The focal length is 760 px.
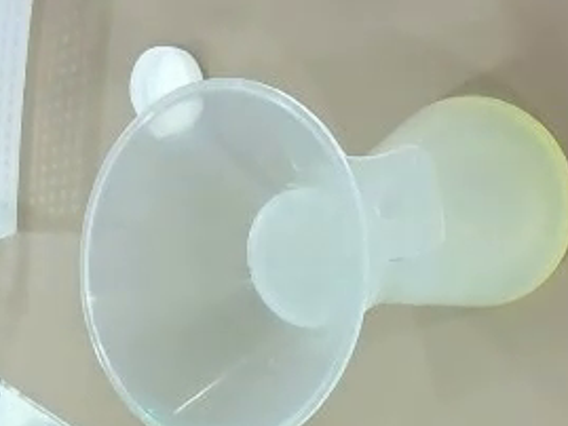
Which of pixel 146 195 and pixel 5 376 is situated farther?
pixel 5 376

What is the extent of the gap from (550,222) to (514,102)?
6.8 centimetres

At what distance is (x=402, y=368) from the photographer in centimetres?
42.1

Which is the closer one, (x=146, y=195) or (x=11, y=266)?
(x=146, y=195)

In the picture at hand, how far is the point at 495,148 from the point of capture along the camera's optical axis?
32.0cm

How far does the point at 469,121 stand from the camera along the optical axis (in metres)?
0.338

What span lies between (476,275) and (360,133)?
0.441 ft

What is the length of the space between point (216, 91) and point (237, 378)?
0.274ft

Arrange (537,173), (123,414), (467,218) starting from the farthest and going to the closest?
(123,414), (537,173), (467,218)

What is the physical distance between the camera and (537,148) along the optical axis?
33.5 cm

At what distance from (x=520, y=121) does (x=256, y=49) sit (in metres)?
0.173

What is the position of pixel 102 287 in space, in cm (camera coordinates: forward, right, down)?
(22.9, -5.6, 2.2)

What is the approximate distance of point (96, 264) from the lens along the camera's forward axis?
0.751 feet

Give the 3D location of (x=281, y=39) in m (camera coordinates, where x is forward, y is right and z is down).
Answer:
(0.437, -0.001, -0.101)

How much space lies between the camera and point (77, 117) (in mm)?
544

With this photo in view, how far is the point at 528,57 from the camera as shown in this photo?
35.9 cm

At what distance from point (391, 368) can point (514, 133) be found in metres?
0.160

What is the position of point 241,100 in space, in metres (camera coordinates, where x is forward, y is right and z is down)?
(0.204, -0.011, -0.030)

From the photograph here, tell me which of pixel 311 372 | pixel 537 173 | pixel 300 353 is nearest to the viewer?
pixel 311 372

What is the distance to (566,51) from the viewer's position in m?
0.347

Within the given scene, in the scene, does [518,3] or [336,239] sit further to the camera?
[518,3]

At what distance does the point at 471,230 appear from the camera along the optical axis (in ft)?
0.954

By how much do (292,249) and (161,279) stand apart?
4.3 centimetres
